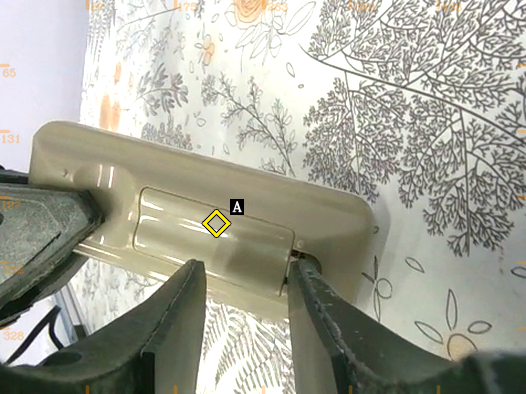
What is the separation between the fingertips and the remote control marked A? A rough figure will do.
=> ~2 centimeters
